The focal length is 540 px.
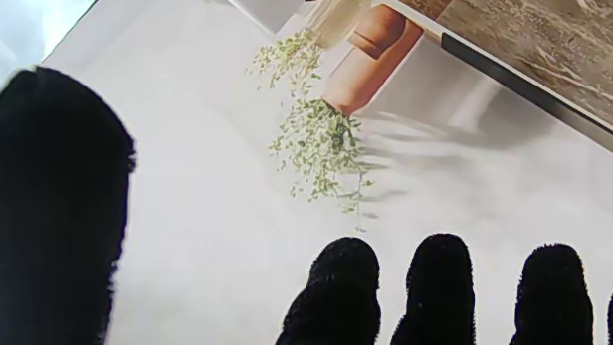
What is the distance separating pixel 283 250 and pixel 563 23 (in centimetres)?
47.3

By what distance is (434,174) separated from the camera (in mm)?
645

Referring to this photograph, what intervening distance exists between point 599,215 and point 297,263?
1.206 ft

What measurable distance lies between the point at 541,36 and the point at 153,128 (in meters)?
0.69

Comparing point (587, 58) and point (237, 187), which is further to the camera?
point (237, 187)

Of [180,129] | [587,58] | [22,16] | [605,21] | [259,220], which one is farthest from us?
[22,16]

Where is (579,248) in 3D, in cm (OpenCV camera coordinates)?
(28.1, 7.8, 52.5)

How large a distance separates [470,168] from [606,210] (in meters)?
0.16

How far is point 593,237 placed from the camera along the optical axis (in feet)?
1.71

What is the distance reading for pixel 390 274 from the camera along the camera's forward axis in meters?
0.63

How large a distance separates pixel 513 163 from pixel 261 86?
1.339 ft

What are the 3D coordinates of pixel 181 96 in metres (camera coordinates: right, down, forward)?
(-0.196, -0.124, 0.926)

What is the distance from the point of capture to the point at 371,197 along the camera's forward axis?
681mm

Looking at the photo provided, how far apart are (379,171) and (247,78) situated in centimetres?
29.1

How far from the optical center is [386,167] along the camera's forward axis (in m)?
0.68

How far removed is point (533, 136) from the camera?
1.937ft

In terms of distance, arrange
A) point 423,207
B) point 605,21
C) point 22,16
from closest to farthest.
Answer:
point 605,21 < point 423,207 < point 22,16

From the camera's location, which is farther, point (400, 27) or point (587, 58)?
point (400, 27)

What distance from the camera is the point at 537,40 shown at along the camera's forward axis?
0.41 m

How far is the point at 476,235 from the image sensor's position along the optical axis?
1.936ft

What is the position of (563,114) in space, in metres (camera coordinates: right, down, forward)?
(0.281, -0.063, 0.556)

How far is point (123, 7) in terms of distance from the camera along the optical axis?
1.11m

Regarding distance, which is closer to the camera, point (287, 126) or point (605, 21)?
point (605, 21)
